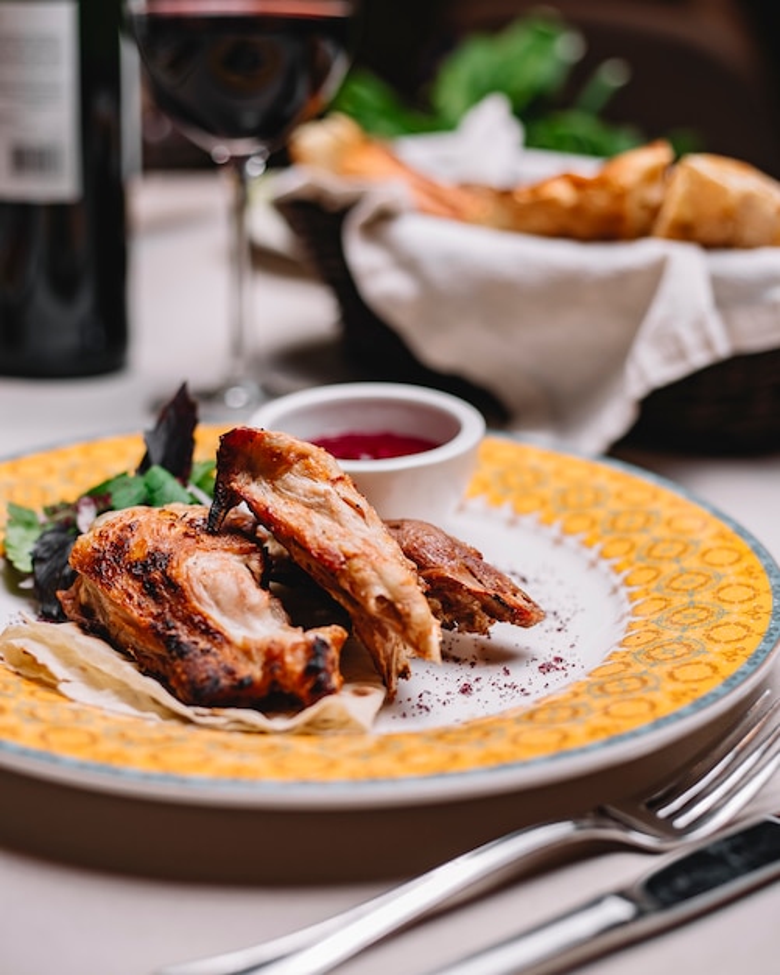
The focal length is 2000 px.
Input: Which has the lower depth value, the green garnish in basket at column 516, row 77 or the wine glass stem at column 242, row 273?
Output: the wine glass stem
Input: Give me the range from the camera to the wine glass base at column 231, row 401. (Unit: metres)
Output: 0.834 m
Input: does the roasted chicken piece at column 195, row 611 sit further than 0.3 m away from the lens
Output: yes
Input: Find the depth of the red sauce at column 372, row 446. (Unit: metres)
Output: 0.685 m
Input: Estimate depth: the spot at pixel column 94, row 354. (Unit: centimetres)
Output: 87.4 cm
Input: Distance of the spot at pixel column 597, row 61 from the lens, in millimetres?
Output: 1510 mm
